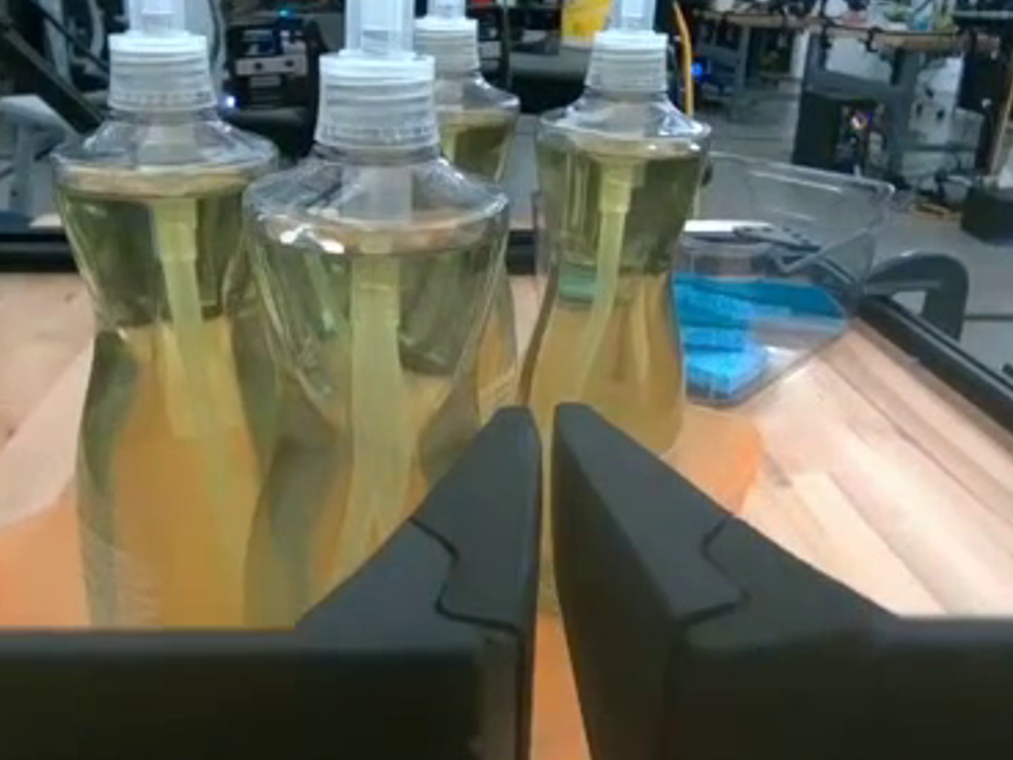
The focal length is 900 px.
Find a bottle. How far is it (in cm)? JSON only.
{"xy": [375, 229], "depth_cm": 19.4}
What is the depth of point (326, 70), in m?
0.20
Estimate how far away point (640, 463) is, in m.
0.09
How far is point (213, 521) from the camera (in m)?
0.26
